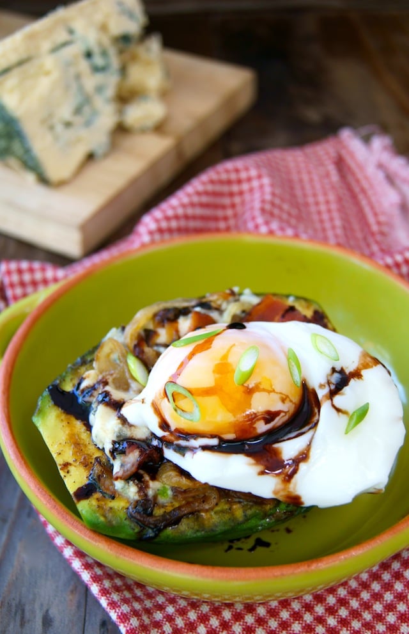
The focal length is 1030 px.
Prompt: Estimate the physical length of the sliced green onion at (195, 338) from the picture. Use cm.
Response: 1.7 cm

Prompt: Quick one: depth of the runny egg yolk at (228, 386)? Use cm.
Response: 29.9 cm

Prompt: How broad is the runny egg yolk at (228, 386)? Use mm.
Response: 42 mm

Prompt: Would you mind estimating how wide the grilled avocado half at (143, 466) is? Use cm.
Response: 7.5 cm

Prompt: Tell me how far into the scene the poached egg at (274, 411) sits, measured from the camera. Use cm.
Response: 30.0 cm

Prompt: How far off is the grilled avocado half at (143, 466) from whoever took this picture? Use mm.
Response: 304 mm

